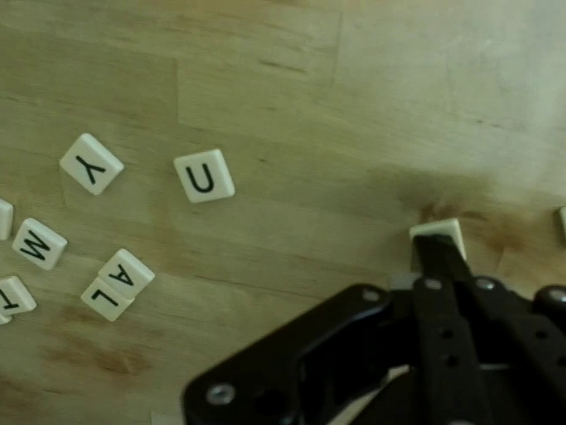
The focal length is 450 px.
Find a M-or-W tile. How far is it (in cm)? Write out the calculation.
Pixel: (40, 244)
Edge pixels: (18, 230), (59, 257)
Size in pixels = √((59 − 18)² + (257 − 230)²) = 49 px
Actual size ≈ 2.0 cm
Depth = focal length × actual size / size in pixels = 450 × 2.0 / 49 = 18.4 cm
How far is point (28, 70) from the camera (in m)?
0.166
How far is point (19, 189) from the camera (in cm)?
19.0
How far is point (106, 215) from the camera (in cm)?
19.0
